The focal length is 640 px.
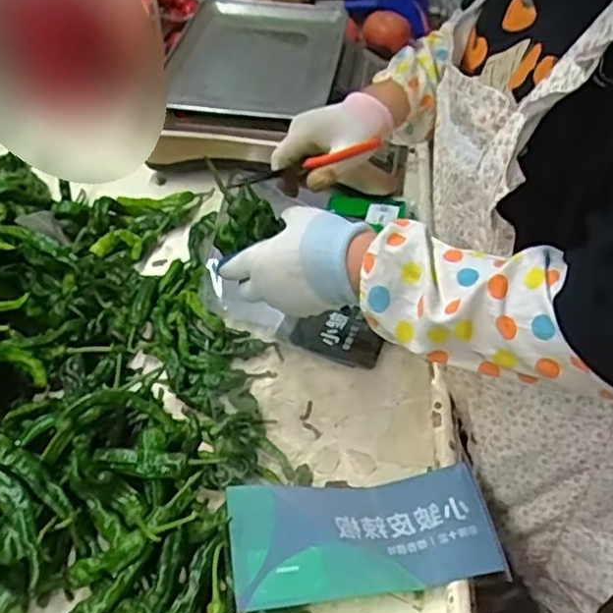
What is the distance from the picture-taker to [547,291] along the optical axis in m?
0.42

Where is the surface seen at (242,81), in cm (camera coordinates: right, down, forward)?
(-10.2, -35.7, 102.2)

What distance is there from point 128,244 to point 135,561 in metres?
0.43

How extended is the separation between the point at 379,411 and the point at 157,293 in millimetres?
282

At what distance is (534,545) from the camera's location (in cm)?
65.8

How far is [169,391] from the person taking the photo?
2.219ft

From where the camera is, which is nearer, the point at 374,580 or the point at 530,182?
the point at 530,182

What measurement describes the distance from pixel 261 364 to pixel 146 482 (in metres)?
0.19

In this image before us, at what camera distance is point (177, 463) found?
551 mm

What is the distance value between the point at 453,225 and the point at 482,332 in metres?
0.14

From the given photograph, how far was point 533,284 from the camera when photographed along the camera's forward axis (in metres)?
0.43

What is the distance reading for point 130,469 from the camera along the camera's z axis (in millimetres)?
553

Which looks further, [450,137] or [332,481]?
[332,481]

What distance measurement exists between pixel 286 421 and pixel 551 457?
253mm

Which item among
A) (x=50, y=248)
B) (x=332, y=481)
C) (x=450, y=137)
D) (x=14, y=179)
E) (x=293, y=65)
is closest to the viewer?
(x=450, y=137)

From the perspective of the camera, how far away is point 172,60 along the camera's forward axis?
1.08 meters

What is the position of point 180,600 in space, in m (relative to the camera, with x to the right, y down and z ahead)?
(-0.099, 0.231, 0.503)

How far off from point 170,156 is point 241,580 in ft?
1.92

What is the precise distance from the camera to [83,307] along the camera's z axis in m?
0.69

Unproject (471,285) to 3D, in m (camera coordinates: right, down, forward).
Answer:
(0.116, -0.015, 0.454)

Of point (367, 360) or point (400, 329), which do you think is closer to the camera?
point (400, 329)

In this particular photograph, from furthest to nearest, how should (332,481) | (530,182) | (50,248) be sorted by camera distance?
(50,248)
(332,481)
(530,182)

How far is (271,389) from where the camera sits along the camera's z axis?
67.9 centimetres
